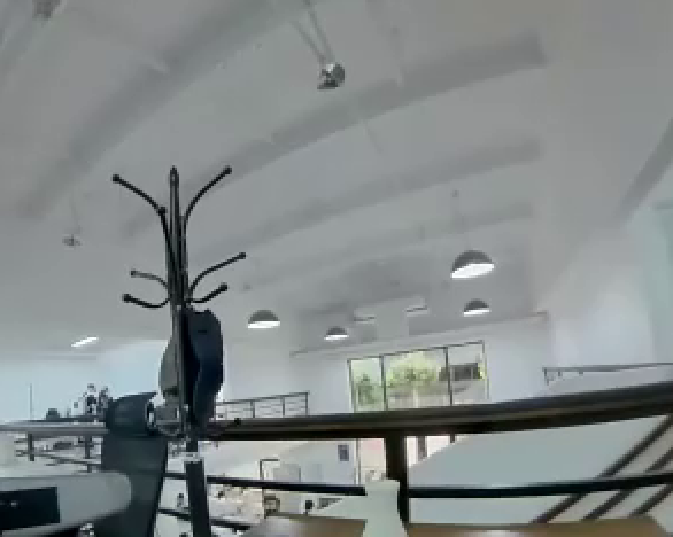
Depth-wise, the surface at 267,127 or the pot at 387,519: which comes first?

That's the pot at 387,519.

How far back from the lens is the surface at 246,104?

3.14 m.

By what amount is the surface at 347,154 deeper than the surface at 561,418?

It's 3.29 m deeper.

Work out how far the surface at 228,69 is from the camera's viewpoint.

Somewhere near 2.76 m.

